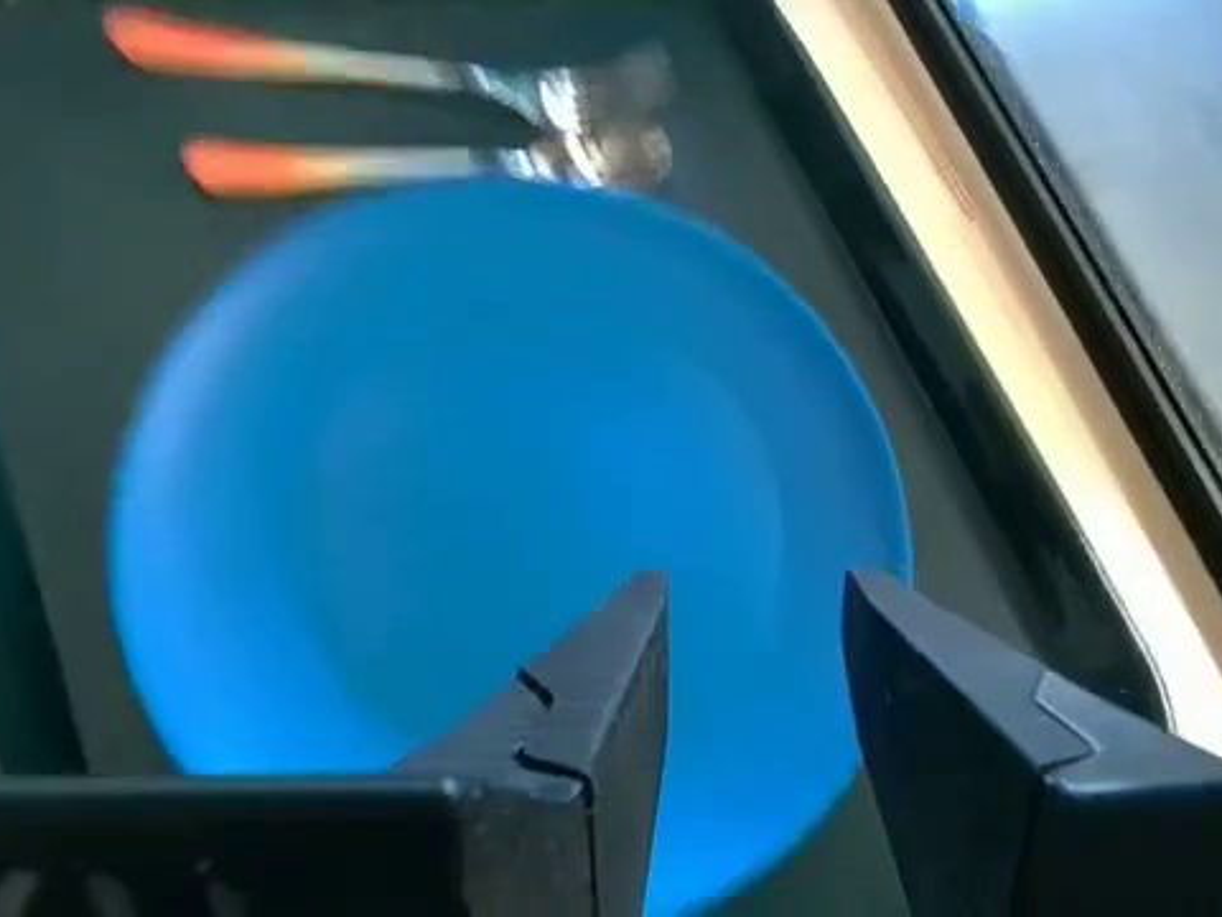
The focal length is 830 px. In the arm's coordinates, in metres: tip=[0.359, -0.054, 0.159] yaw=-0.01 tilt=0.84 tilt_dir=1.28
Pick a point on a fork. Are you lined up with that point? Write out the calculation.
Fork: at (566, 100)
Where the gripper would land if lowered straight down: (567, 737)
Gap right in the image ≈ -0.019 m
Gap up in the image ≈ 0.256 m
Image right, in the arm's axes = (cos(yaw), sin(yaw)) = (cos(-0.01), sin(-0.01)) = (1.000, -0.010)
Image up, in the arm's axes = (-sin(yaw), cos(yaw)) = (0.010, 1.000)
Move = gap right × image right + gap up × image up = -0.019 × (1.000, -0.010) + 0.256 × (0.010, 1.000) = (-0.016, 0.256) m
New position = tip + move = (0.359, -0.054) + (-0.016, 0.256) = (0.343, 0.202) m
Length of the move = √((-0.016)² + 0.256²) = 0.256 m
Lined up (within 0.02 m)? 0.256 ≥ 0.02, so no
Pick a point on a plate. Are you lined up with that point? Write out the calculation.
Plate: at (505, 398)
Where the gripper would land if lowered straight down: (567, 737)
Gap right in the image ≈ -0.029 m
Gap up in the image ≈ 0.109 m
Image right, in the arm's axes = (cos(yaw), sin(yaw)) = (cos(-0.01), sin(-0.01)) = (1.000, -0.010)
Image up, in the arm's axes = (-sin(yaw), cos(yaw)) = (0.010, 1.000)
Move = gap right × image right + gap up × image up = -0.029 × (1.000, -0.010) + 0.109 × (0.010, 1.000) = (-0.028, 0.109) m
New position = tip + move = (0.359, -0.054) + (-0.028, 0.109) = (0.331, 0.055) m
Length of the move = √((-0.028)² + 0.109²) = 0.113 m
Lined up (within 0.02 m)? 0.113 ≥ 0.02, so no
